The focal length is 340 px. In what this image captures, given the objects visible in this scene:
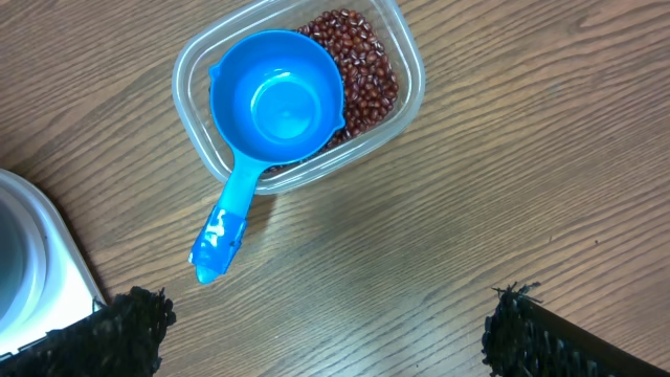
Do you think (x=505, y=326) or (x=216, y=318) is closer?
(x=505, y=326)

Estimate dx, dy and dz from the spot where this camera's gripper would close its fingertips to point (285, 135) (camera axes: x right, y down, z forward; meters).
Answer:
(-0.036, -0.074, 0.165)

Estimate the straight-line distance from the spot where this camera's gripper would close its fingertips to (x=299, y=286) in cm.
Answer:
22.0

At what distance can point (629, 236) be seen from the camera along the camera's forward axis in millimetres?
311

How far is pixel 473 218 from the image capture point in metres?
0.31

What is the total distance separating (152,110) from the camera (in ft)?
0.95

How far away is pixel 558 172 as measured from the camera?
0.30m

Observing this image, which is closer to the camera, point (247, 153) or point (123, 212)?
point (247, 153)

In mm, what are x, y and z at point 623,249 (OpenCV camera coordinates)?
(270, 59, 311)

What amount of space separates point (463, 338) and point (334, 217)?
0.17m

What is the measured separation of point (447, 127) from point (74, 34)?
1.079 feet

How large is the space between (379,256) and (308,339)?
3.98 inches

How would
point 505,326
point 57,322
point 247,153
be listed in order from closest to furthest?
point 505,326, point 247,153, point 57,322

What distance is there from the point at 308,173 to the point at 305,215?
0.266 feet

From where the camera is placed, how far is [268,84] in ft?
0.85

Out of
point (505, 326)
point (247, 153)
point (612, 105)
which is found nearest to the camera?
point (505, 326)

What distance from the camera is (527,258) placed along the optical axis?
31.0 centimetres

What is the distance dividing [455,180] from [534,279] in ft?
0.39

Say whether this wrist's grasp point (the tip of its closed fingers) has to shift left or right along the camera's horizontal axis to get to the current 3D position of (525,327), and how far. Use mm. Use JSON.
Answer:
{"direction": "right", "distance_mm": 47}

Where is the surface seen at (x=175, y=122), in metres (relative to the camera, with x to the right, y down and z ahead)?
(-0.135, -0.056, 0.292)

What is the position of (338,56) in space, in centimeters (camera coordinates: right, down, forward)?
(0.5, -9.8, 25.4)

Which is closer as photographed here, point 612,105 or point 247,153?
point 247,153

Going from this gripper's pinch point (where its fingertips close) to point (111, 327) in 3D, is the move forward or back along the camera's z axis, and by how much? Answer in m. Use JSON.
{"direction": "back", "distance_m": 0.022}

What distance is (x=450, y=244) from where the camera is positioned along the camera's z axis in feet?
1.01

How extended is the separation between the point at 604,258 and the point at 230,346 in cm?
35.4

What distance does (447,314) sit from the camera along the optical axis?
0.31 metres

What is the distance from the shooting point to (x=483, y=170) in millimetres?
303
